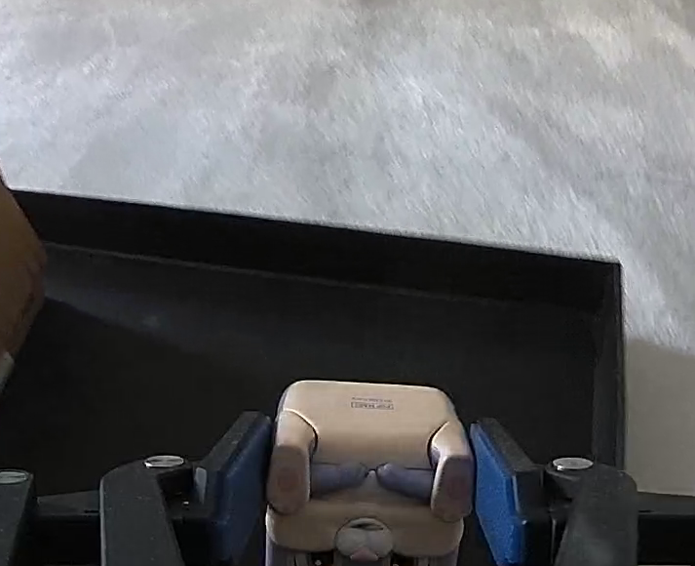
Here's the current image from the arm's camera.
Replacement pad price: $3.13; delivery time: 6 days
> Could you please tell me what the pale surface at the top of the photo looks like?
It is a whitish-grey surface with a soft, mottled look and patches of light and shadow.
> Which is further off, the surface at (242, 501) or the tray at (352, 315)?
The tray at (352, 315)
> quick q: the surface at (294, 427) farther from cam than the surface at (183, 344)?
No
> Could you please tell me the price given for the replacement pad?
The replacement pad is priced at $3.13.
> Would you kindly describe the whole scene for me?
A gripper with black arms and blue inner pads is positioned around a beige object with greyish-purple parts. Behind it is a black tray with raised edges, lying on a pale, mottled surface. Part of something brown is visible at the left edge.
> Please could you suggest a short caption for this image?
Gripper with a beige object over a black tray
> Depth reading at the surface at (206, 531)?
Approx. 94 millimeters
